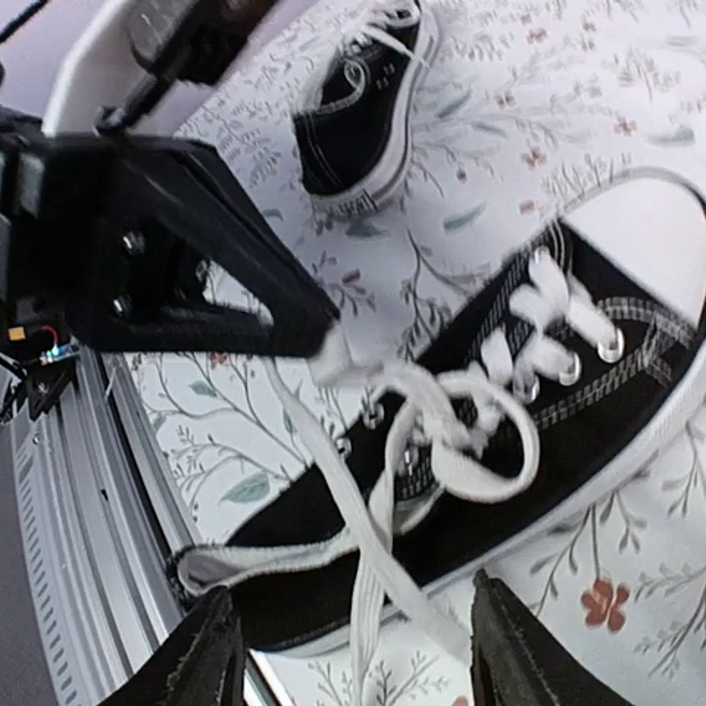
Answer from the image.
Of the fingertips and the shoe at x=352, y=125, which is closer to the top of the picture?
The shoe at x=352, y=125.
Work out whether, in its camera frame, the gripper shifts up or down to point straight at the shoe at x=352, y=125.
Up.
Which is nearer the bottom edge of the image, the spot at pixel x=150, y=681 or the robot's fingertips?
The spot at pixel x=150, y=681.
